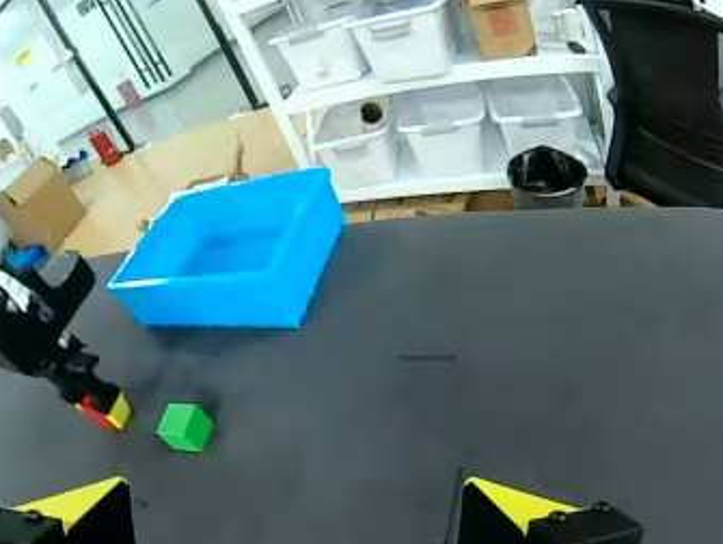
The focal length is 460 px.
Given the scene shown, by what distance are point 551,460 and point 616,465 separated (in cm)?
4.4

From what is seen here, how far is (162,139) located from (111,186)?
0.810 metres

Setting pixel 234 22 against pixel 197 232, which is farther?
pixel 234 22

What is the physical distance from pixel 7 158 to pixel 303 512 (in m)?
4.599

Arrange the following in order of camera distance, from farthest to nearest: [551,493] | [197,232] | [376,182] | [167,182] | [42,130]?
[42,130]
[167,182]
[376,182]
[197,232]
[551,493]

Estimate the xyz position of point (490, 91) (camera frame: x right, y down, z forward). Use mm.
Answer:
(476, -659, 1526)

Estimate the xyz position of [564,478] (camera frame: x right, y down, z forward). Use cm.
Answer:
(12.9, 12.2, 24.2)

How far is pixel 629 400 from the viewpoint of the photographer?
26.4 centimetres

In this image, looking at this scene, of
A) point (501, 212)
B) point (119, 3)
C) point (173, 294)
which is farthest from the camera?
point (119, 3)

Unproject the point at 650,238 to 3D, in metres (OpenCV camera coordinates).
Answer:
(0.268, -0.039, 0.362)

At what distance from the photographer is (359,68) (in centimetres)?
141.2

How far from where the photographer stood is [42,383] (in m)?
0.476

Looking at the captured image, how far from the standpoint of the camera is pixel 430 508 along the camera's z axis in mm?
255

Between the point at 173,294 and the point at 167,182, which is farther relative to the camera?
the point at 167,182

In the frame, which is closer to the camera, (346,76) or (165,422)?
(165,422)

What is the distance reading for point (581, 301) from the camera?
0.338m

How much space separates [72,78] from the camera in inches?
138.25

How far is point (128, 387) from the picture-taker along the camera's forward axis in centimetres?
42.1

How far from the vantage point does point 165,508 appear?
11.92 inches

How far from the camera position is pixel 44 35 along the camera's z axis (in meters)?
3.189

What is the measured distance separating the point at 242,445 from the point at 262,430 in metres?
0.020

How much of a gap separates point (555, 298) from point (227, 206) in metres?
0.385

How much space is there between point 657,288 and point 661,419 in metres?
0.121
